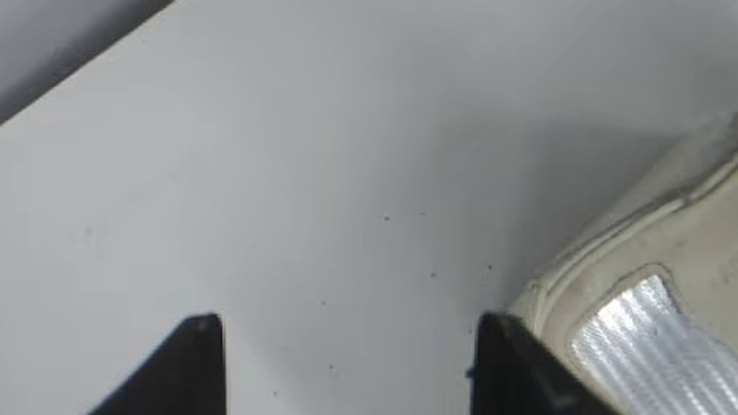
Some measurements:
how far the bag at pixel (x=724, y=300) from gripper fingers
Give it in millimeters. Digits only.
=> 201
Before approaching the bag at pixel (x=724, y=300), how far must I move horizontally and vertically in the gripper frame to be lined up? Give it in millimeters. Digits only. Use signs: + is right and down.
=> 132, 65
